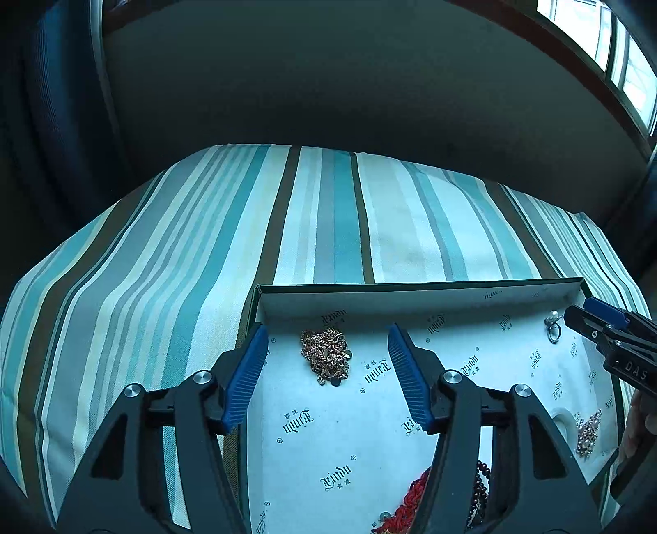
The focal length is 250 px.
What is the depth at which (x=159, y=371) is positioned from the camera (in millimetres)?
138

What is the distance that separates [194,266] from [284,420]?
158 mm

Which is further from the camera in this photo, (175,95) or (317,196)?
(175,95)

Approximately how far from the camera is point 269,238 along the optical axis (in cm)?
23.9

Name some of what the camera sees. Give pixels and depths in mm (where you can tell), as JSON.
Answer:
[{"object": "shallow green-rimmed box", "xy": [410, 289], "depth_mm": 157}, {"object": "red-and-dark bead bracelet", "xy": [410, 501]}]

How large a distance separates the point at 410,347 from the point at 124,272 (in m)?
0.26

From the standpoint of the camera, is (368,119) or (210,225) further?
(368,119)

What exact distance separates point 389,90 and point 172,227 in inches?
19.78

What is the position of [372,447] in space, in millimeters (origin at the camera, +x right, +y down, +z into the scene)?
(27, 109, 121)

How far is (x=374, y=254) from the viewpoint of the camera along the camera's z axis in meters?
0.22

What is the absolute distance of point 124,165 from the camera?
0.49m

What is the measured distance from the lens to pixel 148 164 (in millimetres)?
566

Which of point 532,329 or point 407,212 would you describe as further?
point 407,212

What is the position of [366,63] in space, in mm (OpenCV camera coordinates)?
(80, -424, 397)

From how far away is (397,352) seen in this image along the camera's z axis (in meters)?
0.10

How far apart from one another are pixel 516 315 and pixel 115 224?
1.575 feet

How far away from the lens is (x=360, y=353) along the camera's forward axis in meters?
0.16

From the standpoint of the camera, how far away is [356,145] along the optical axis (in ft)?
1.83
